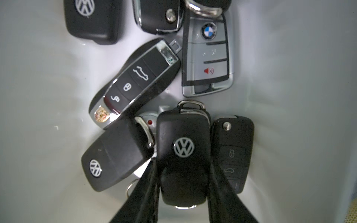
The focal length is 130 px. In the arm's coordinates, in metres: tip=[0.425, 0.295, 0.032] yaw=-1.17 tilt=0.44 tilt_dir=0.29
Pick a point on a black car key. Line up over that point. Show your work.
Black car key: at (183, 152)
Where the gripper would land: (180, 182)
Offset right in the picture ≈ 0.002 m
Offset up in the picture ≈ 0.025 m
Picture right, in the arm's axes = (cos(yaw), sin(yaw)) = (cos(-1.17), sin(-1.17)) = (0.390, -0.921)
Picture up, in the arm's axes = (-sin(yaw), cos(yaw)) = (0.921, 0.390)
Move = offset right * picture right + offset up * picture up = 0.002 * (0.390, -0.921) + 0.025 * (0.921, 0.390) = (0.024, 0.008) m
New position = tip + move = (0.425, 0.295) + (0.024, 0.008) = (0.449, 0.303) m
Length of the move = sqrt(0.024^2 + 0.008^2) = 0.025 m
Already lined up (within 0.02 m)? 0.025 >= 0.02, so no
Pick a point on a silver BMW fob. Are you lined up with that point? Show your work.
Silver BMW fob: at (207, 56)
Where the gripper would land: (180, 182)
Offset right in the picture ≈ 0.021 m
Offset up in the picture ≈ 0.090 m
Picture right, in the arm's axes = (cos(yaw), sin(yaw)) = (cos(-1.17), sin(-1.17)) = (0.390, -0.921)
Picture up, in the arm's axes = (-sin(yaw), cos(yaw)) = (0.921, 0.390)
Move = offset right * picture right + offset up * picture up = 0.021 * (0.390, -0.921) + 0.090 * (0.921, 0.390) = (0.091, 0.016) m
New position = tip + move = (0.425, 0.295) + (0.091, 0.016) = (0.516, 0.311) m
Length of the move = sqrt(0.091^2 + 0.016^2) = 0.092 m
Lined up (within 0.02 m)? 0.092 >= 0.02, so no
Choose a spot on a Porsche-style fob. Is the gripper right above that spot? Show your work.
Porsche-style fob: at (135, 83)
Where the gripper would land: (180, 182)
Offset right in the picture ≈ -0.033 m
Offset up in the picture ≈ 0.068 m
Picture right, in the arm's axes = (cos(yaw), sin(yaw)) = (cos(-1.17), sin(-1.17)) = (0.390, -0.921)
Picture up, in the arm's axes = (-sin(yaw), cos(yaw)) = (0.921, 0.390)
Move = offset right * picture right + offset up * picture up = -0.033 * (0.390, -0.921) + 0.068 * (0.921, 0.390) = (0.050, 0.057) m
New position = tip + move = (0.425, 0.295) + (0.050, 0.057) = (0.475, 0.352) m
Length of the move = sqrt(0.050^2 + 0.057^2) = 0.076 m
Lined up (within 0.02 m)? 0.076 >= 0.02, so no
